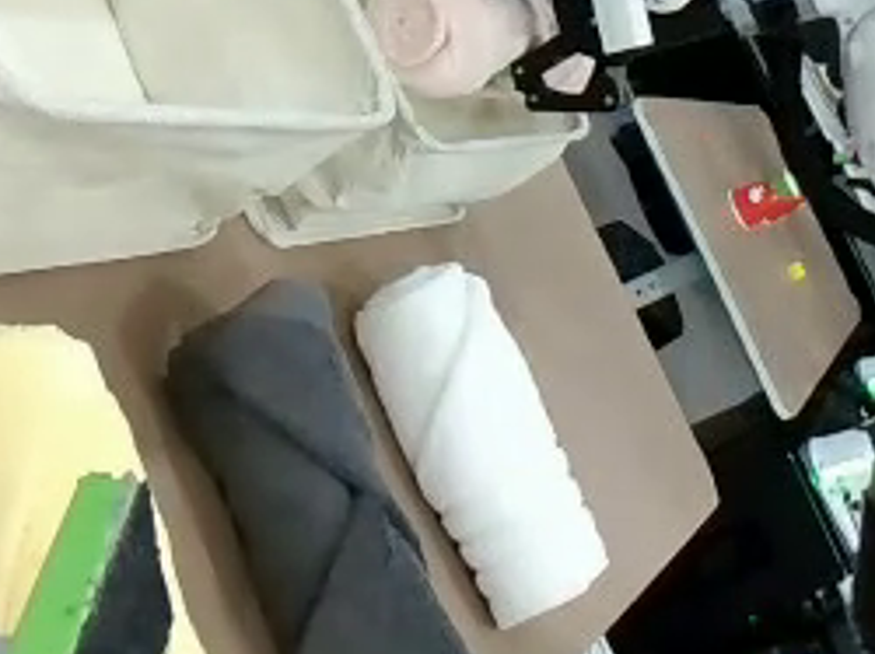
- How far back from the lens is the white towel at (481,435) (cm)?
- ~69.0 cm
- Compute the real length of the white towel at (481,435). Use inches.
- ~8.3 in
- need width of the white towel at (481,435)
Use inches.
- ~3.3 in
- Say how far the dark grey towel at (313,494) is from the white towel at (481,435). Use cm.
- ~18.0 cm
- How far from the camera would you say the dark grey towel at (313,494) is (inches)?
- ~20.6 in
